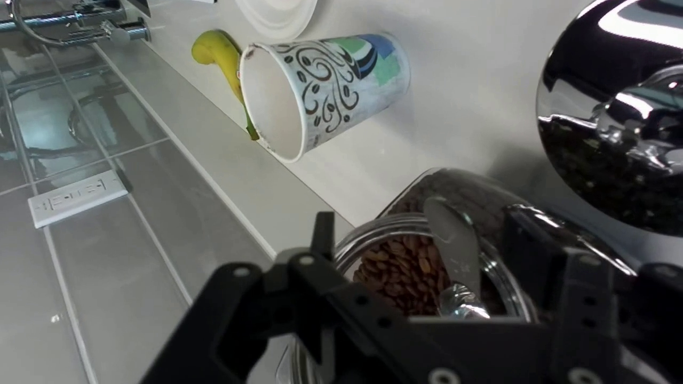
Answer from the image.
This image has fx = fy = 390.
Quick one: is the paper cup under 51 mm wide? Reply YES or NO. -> NO
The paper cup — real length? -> Approximately 129 mm.
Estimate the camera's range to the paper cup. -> About 256 mm.
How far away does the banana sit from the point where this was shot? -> 547 mm or so.
